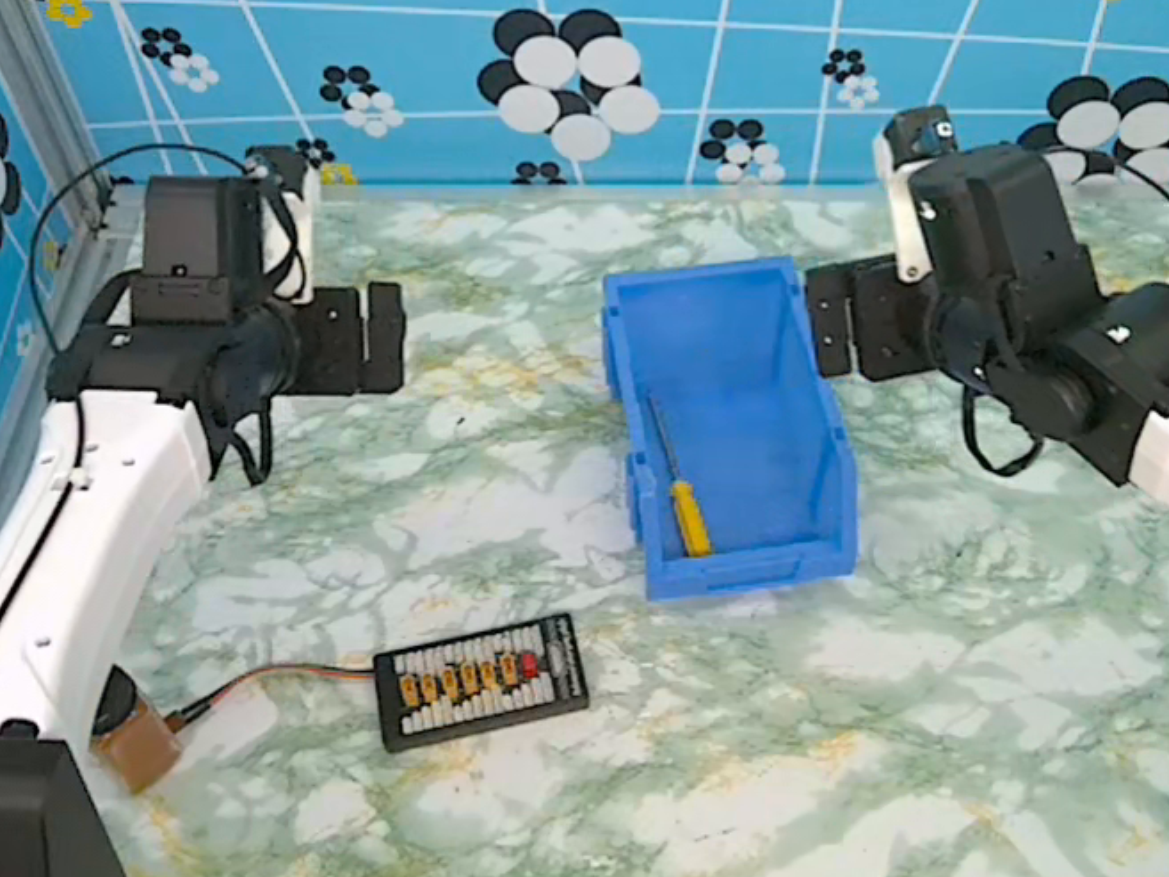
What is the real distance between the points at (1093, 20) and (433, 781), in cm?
81.4
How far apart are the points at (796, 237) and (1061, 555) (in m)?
0.369
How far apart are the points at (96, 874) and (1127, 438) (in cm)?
43.7
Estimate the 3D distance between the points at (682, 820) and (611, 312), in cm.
36.5
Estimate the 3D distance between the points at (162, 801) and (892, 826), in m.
0.485
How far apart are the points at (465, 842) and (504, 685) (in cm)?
10.4
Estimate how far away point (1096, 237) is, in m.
1.197
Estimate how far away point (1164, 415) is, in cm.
54.3
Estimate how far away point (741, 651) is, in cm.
93.9
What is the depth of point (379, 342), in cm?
78.9
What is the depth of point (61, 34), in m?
1.114
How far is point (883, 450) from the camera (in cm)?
105.0
